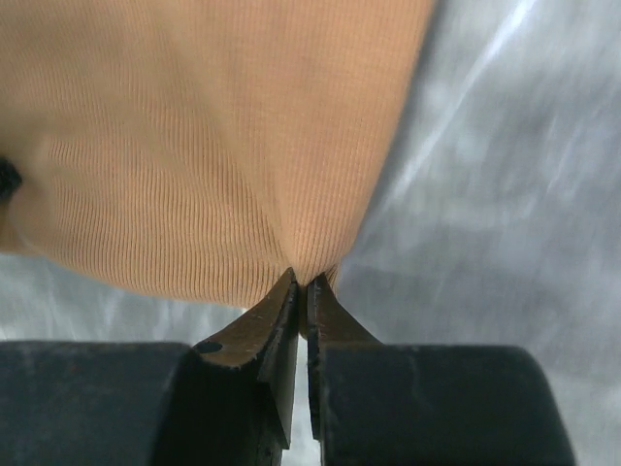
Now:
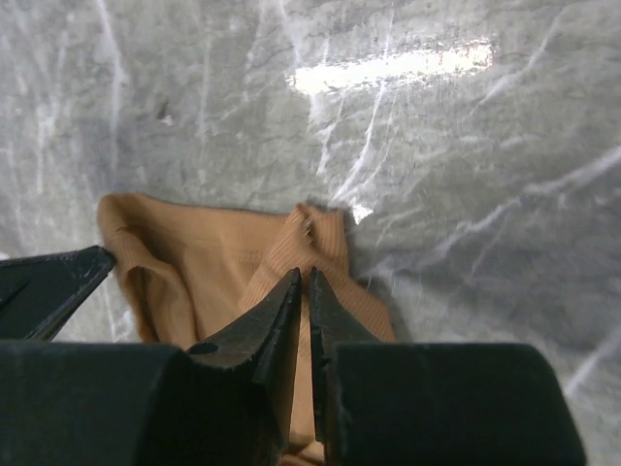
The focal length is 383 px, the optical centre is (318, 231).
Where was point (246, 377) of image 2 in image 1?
on the gripper
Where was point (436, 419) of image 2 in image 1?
on the gripper
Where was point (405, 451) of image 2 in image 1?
on the gripper
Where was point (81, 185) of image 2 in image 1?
out of view
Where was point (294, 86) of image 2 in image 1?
out of view
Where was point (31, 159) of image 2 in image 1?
out of view
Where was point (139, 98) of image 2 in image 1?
out of view
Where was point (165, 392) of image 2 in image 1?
on the gripper
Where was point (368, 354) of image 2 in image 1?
on the gripper
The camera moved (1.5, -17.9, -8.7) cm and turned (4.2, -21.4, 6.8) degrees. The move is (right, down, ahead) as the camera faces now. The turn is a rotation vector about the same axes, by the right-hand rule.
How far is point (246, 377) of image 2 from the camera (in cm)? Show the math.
Match in image 1: it moves with the camera, so can't triangulate
Depth: about 4.3 cm
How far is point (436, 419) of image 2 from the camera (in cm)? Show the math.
Match in image 1: it moves with the camera, so can't triangulate
Depth: about 3.0 cm
